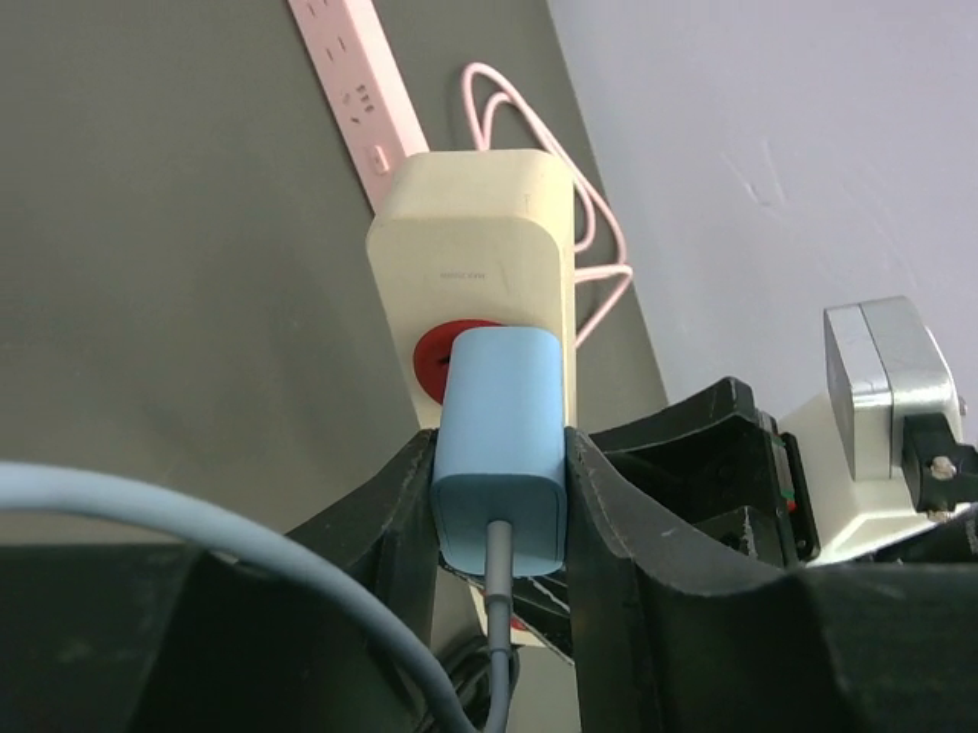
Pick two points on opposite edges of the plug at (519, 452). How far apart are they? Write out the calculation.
Real size ~ 2.7 cm
Opposite edges: (436, 452), (564, 452)
Size in the image = 564 - 436 = 128 px
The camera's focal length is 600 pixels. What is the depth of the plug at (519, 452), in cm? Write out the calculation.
Distance from the camera = focal length * real size / size in the image = 600 * 2.7 / 128 = 12.7 cm
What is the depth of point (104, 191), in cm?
29.1
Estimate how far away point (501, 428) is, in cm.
12.4
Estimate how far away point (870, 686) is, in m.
0.03
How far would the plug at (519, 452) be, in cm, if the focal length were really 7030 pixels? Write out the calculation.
Distance from the camera = focal length * real size / size in the image = 7030 * 2.7 / 128 = 148.3 cm
